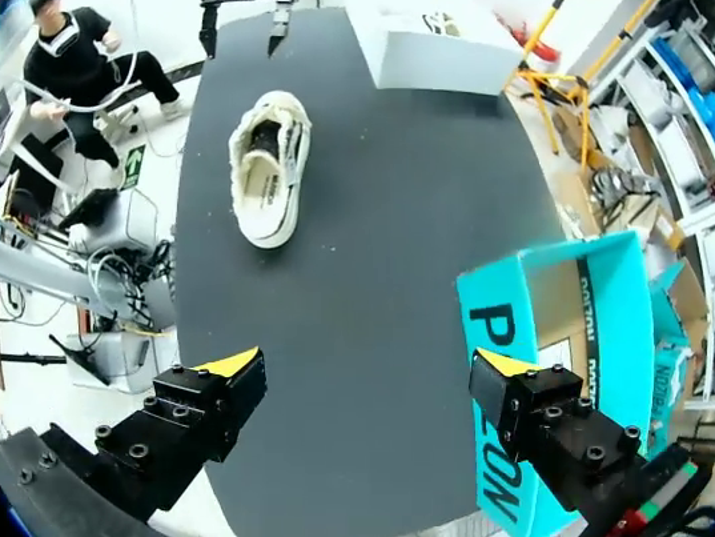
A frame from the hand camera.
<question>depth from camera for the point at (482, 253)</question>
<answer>The point at (482, 253) sits 0.407 metres from the camera.</answer>
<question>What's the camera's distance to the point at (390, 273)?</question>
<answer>The point at (390, 273) sits 0.388 metres from the camera.</answer>
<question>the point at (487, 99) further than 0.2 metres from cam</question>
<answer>yes</answer>
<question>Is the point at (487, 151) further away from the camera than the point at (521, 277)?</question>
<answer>yes</answer>
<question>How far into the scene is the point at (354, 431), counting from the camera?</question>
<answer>The range from the camera to the point at (354, 431) is 0.339 metres.</answer>
